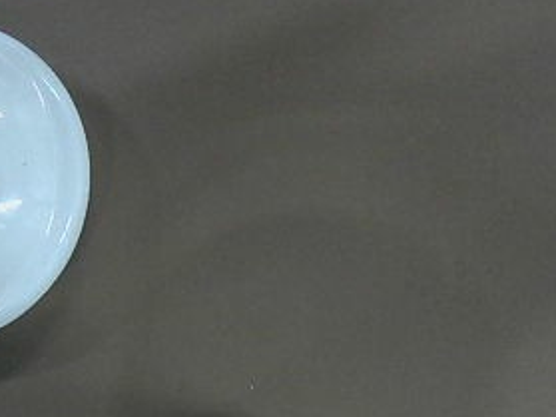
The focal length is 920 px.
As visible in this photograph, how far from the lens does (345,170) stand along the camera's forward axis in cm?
27.2

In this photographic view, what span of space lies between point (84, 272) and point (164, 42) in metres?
0.07

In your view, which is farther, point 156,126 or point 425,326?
point 156,126

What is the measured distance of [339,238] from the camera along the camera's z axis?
0.27 metres

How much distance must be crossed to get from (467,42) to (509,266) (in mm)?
65

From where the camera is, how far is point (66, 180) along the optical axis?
28.2 cm

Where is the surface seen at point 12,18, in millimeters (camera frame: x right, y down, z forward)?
(-83, -59, 297)

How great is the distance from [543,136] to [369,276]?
0.06 meters

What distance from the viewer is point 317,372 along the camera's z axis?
26.5 cm

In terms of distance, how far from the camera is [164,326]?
275mm

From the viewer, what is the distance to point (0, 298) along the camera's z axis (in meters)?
0.28

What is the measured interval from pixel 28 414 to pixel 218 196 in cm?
8.8

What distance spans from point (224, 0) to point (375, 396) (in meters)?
0.13

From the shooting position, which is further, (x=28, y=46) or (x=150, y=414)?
(x=28, y=46)

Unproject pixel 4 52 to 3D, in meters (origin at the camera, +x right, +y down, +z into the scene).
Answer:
(-0.082, -0.046, 0.284)

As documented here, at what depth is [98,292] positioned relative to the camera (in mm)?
280

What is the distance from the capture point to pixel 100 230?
283mm

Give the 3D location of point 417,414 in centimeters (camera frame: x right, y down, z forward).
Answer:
(4.0, 5.8, 25.8)

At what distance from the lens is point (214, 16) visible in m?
0.29

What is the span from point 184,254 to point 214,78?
54 mm

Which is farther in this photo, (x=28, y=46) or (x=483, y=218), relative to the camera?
(x=28, y=46)
